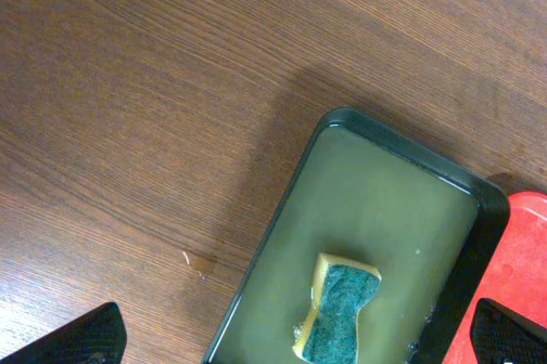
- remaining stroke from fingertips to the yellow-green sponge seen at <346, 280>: 6.6 in.
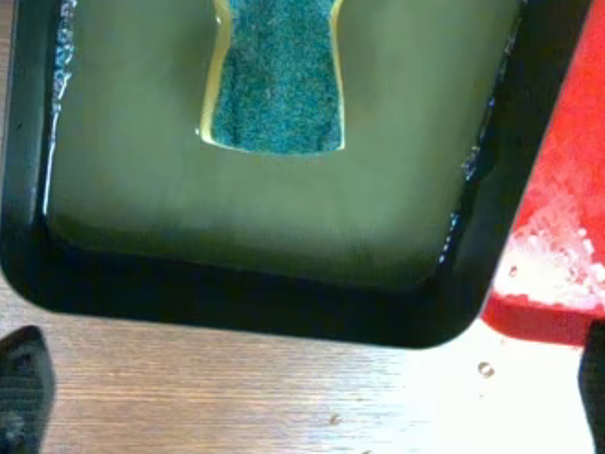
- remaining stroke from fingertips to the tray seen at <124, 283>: 4.8 in.
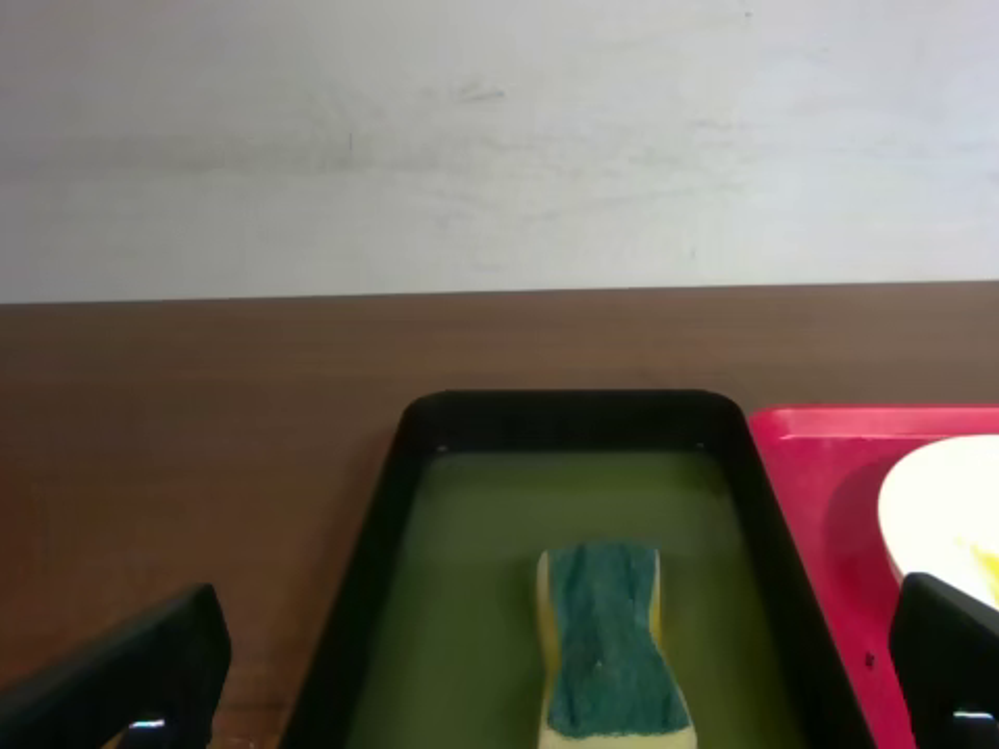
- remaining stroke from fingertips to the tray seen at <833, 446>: 10.8 in.
